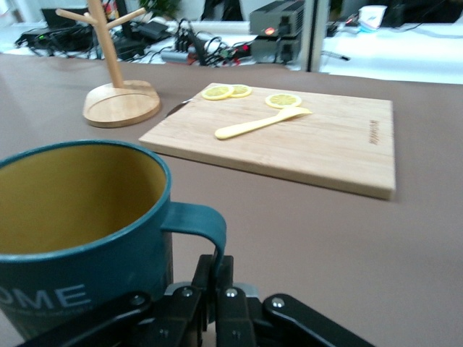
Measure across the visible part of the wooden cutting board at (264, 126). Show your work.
True size: about 32.0 cm
Endpoints: (180, 110), (393, 151)
Size in pixels = sqrt((393 - 180)^2 + (151 - 110)^2) = 217 px
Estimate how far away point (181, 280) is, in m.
0.23
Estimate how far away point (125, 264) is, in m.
0.10
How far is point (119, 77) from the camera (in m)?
0.58
